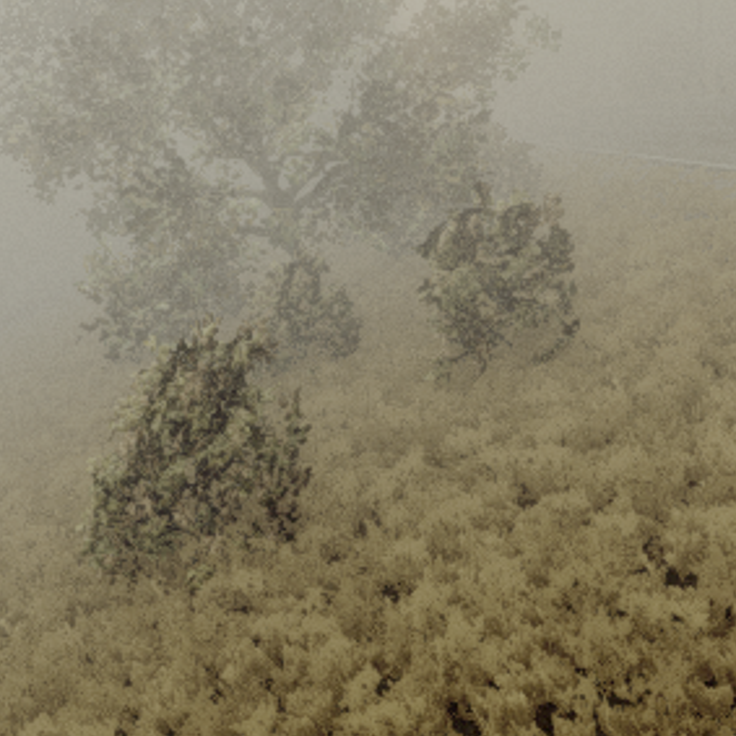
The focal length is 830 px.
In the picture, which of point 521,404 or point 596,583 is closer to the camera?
point 596,583

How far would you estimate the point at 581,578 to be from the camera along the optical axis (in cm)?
797

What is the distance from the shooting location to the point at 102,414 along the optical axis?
1965cm

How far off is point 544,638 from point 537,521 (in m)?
2.24

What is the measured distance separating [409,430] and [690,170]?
60.4 ft

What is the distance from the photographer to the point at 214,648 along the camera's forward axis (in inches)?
351

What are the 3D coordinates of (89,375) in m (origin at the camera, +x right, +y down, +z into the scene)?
(-9.18, 0.25, 26.32)

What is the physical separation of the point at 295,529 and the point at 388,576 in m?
2.27

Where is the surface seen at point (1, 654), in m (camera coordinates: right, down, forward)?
(-4.53, 3.51, 9.84)

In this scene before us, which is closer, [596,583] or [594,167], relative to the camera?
[596,583]

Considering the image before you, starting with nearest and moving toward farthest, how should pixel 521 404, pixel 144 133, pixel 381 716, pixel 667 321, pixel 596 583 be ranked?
pixel 381 716 → pixel 596 583 → pixel 521 404 → pixel 667 321 → pixel 144 133

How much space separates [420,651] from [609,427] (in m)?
4.53

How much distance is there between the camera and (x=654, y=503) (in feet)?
31.8

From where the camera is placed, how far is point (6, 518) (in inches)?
600

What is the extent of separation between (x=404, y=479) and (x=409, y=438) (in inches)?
82.0

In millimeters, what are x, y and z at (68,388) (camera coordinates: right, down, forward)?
(-9204, 634, 24498)

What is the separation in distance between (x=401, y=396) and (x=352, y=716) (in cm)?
874

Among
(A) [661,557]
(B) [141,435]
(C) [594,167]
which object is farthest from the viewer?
(C) [594,167]

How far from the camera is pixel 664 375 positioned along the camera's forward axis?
12.8 m

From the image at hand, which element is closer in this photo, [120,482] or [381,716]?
[381,716]

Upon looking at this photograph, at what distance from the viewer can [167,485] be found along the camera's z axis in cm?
1132

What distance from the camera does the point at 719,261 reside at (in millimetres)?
17074
